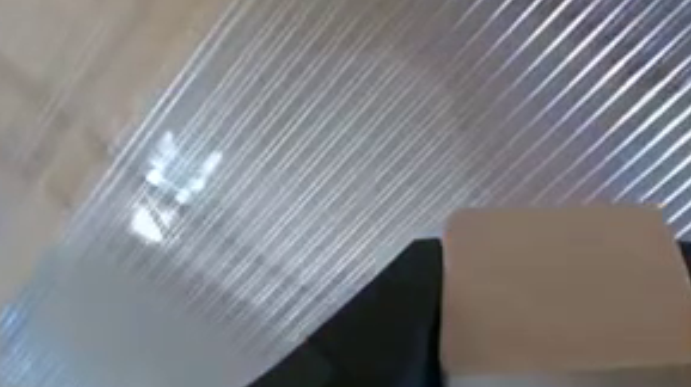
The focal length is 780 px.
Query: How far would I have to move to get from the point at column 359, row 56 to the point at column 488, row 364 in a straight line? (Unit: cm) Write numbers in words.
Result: eight centimetres
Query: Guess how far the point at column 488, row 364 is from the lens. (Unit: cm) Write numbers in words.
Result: eight centimetres
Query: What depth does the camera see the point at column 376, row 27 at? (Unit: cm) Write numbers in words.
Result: fifteen centimetres
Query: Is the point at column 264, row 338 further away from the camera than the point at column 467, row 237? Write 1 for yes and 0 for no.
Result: 1
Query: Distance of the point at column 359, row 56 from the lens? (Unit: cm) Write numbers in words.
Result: fifteen centimetres
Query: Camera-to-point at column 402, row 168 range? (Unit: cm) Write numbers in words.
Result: fifteen centimetres
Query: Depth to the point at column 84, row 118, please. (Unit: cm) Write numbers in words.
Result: eighteen centimetres
